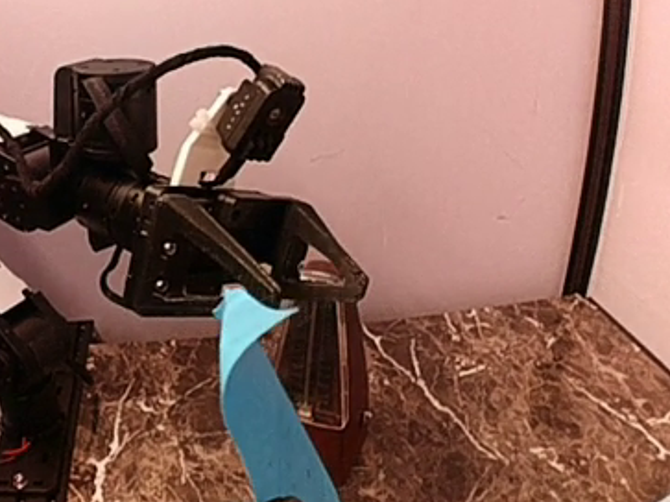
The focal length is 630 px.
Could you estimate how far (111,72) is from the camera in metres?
0.371

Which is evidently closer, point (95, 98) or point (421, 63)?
point (95, 98)

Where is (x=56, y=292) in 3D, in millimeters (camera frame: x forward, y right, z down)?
(768, -361, 58)

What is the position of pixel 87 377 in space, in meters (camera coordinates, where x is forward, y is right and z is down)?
(0.670, -0.277, 0.147)

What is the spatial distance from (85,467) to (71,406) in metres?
0.091

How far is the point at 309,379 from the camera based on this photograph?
554 millimetres

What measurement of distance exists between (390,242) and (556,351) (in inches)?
10.50

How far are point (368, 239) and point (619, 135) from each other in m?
0.398

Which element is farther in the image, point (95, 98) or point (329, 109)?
point (329, 109)

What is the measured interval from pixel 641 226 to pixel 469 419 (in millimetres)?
385

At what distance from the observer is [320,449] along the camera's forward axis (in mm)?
557

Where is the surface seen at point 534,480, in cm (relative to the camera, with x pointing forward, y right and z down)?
(57.7, 19.9, 22.5)

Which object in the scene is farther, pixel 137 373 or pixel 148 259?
pixel 137 373

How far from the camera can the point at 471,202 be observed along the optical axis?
86.7 cm

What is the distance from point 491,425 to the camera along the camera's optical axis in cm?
65.3

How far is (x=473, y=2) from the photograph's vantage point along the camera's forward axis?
0.743 metres

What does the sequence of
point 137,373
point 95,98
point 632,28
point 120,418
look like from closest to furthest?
point 95,98
point 120,418
point 137,373
point 632,28

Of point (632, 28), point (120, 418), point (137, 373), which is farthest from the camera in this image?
point (632, 28)

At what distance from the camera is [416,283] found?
0.899 metres

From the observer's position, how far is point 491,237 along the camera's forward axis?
2.960 feet

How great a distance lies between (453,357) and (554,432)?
0.169 m

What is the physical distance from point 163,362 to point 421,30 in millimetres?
511

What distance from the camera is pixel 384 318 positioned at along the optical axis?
2.991ft
